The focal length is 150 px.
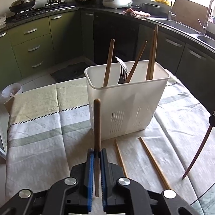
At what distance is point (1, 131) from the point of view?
1.07 metres

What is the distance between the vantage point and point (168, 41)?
85.8cm

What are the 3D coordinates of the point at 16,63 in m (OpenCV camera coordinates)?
(-1.005, -0.512, 1.340)

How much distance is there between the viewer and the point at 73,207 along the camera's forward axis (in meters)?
0.06

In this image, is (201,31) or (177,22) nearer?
(201,31)

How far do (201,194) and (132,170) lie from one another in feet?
0.59

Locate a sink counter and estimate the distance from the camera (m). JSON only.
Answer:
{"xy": [192, 31], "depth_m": 0.975}

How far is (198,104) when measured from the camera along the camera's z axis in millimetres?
420

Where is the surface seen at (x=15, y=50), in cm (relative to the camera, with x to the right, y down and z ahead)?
(-96.5, -63.5, 123.6)

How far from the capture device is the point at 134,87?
0.22 m

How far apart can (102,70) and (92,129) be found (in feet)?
0.47

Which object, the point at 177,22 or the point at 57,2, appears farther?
the point at 57,2

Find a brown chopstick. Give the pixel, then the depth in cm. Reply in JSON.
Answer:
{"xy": [97, 119], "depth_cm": 10.7}

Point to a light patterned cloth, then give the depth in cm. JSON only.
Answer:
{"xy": [41, 152], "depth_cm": 28.9}

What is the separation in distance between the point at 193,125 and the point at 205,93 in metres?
0.62

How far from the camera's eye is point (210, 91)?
76.8 centimetres

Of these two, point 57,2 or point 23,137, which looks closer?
point 23,137

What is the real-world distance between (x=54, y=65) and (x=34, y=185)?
1737 mm

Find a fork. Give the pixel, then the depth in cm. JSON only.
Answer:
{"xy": [122, 72], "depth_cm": 25.7}

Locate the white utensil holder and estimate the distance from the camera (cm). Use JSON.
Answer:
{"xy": [128, 107], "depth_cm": 25.5}

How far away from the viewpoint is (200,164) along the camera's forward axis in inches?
11.11

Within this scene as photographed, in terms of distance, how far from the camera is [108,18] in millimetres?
1180
